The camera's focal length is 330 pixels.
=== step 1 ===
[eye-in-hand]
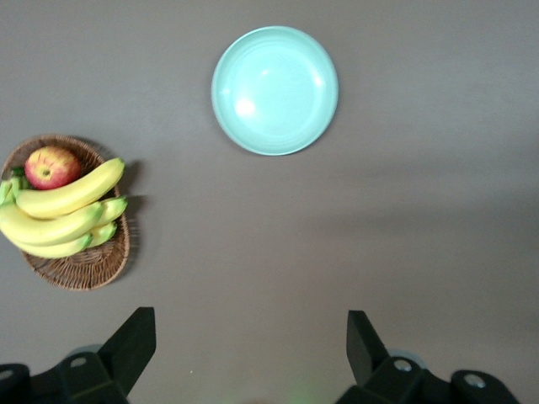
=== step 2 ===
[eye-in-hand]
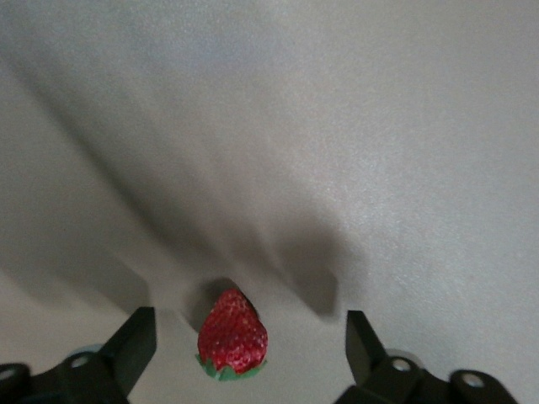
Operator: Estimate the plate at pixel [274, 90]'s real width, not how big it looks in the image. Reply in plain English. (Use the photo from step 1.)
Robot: For the plate at pixel [274, 90], the width is 8.1 inches.
